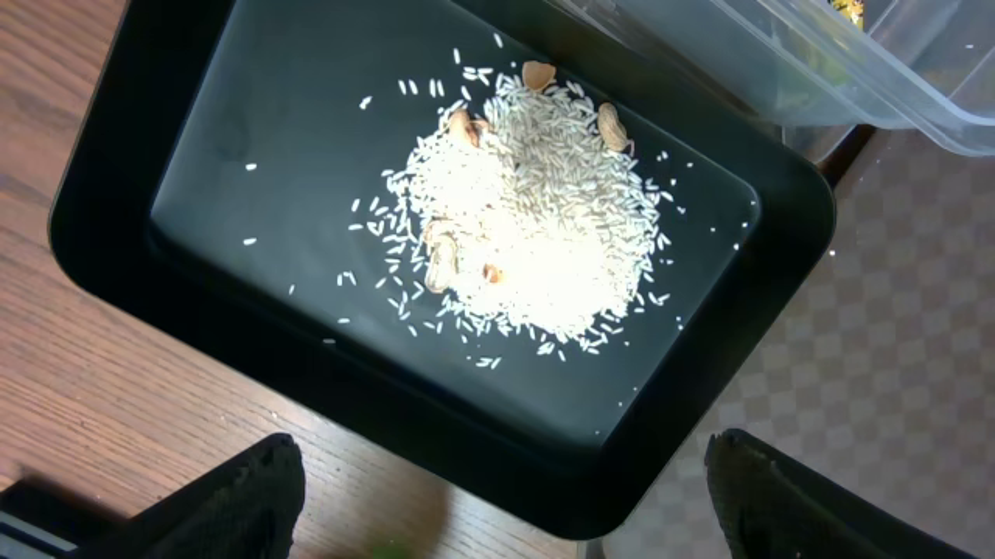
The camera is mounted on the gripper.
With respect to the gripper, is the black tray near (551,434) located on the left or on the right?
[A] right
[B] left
A
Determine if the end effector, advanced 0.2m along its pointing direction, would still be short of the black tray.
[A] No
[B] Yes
A
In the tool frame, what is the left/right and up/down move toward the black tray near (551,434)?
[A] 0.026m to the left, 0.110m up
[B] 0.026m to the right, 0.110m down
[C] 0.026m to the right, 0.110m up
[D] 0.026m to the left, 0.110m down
B
